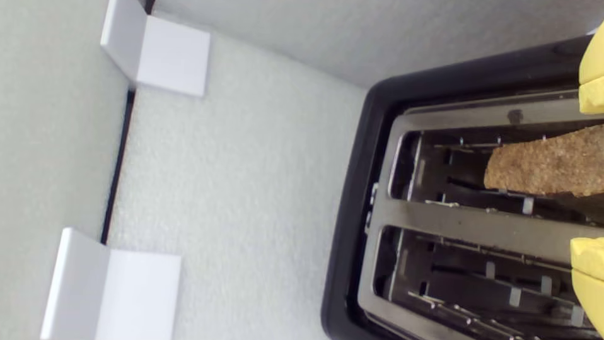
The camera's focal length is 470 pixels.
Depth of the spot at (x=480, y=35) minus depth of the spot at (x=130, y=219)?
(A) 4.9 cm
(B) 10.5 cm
(B) 10.5 cm
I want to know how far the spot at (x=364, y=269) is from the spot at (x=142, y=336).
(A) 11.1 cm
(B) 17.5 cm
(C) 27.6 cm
(B) 17.5 cm
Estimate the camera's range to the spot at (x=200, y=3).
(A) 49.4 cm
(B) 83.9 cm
(A) 49.4 cm
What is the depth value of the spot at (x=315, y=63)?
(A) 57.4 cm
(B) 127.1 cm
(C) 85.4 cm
(A) 57.4 cm
